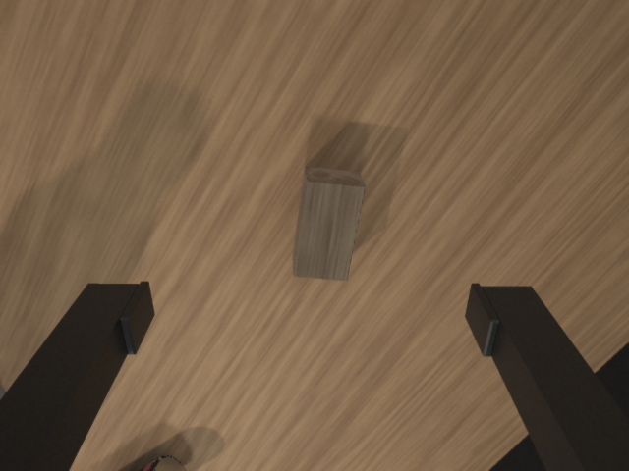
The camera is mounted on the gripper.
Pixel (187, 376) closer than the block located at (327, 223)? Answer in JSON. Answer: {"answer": false}
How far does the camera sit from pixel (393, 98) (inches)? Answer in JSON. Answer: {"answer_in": 8.9}
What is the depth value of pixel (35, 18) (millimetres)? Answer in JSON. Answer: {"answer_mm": 201}
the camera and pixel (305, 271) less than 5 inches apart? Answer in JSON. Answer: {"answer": false}
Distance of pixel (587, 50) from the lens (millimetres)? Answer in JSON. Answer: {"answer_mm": 222}
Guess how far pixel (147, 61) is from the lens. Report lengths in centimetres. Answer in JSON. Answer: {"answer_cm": 21.1}
